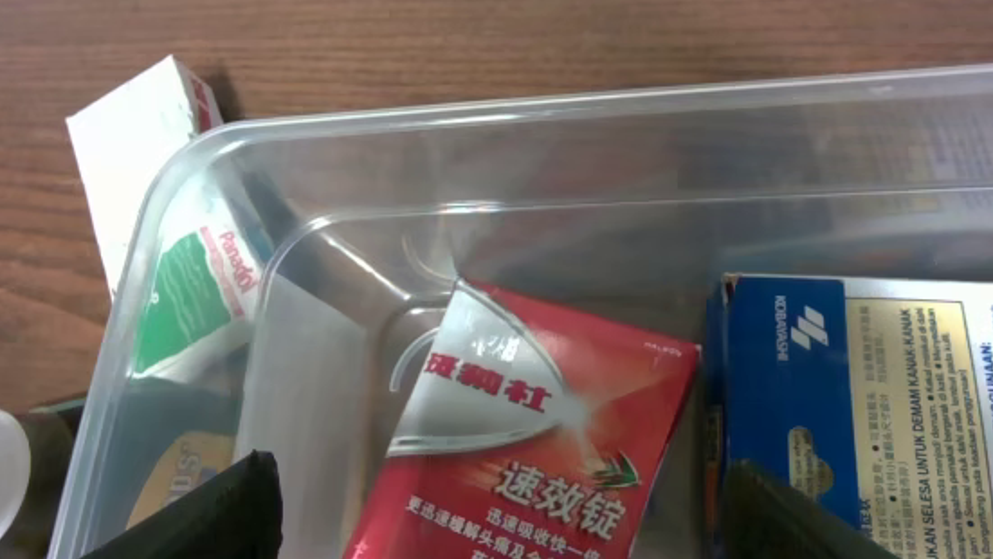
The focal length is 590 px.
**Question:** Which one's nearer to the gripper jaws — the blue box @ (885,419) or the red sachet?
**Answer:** The red sachet.

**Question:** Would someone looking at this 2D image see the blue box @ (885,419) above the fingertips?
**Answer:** Yes.

